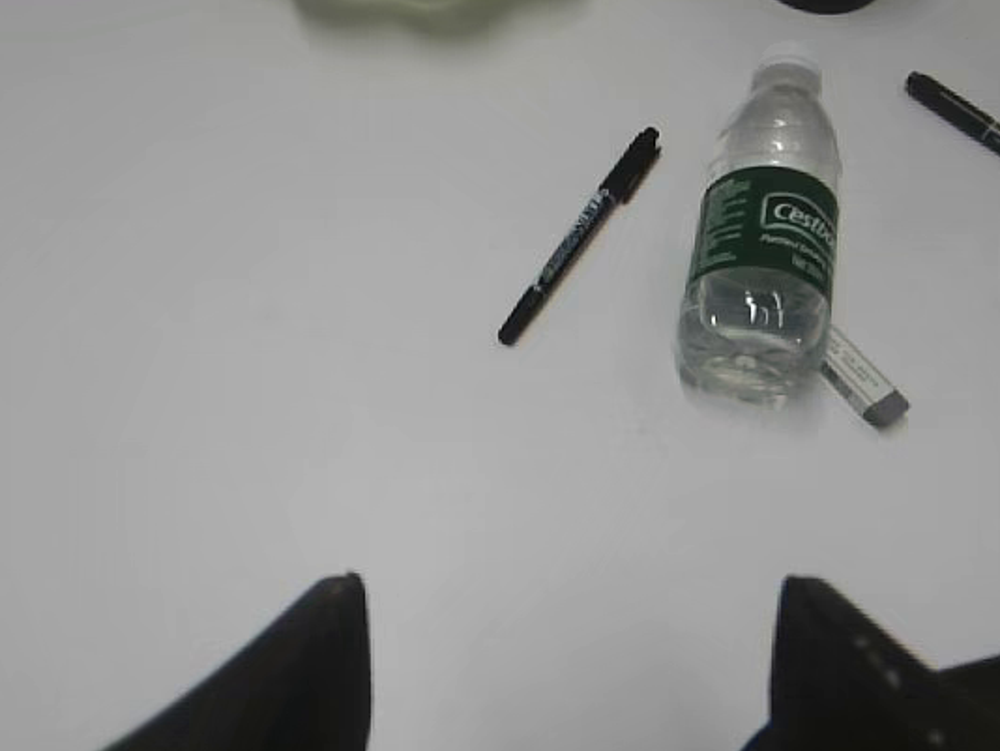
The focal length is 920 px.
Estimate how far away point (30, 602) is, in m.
0.343
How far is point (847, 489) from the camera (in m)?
0.374
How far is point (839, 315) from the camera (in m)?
0.415
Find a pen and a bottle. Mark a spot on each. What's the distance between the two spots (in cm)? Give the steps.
Pen: pixel (617, 190), depth: about 43.8 cm
Bottle: pixel (755, 321), depth: about 35.5 cm
Offset across the image: about 8.4 cm
Depth offset = 43.8 - 35.5 = 8.3 cm
Total distance = sqrt(offset across the image^2 + depth offset^2) = sqrt(8.4^2 + 8.3^2) = 11.8 cm
